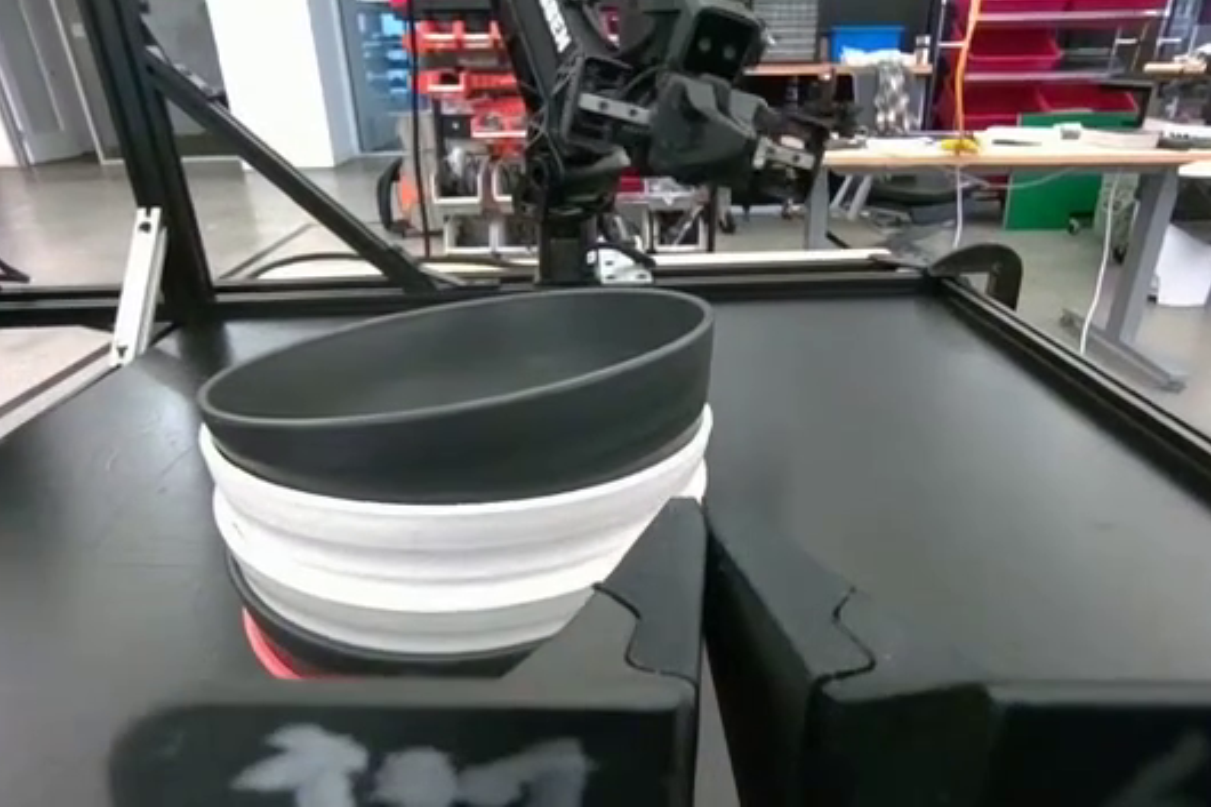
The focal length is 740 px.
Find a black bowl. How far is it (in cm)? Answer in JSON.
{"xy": [517, 433], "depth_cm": 16.7}
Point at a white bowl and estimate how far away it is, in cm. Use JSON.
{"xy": [421, 579], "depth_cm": 17.2}
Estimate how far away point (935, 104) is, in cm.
345.0
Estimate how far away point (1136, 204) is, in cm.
247.8
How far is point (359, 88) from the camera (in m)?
4.717
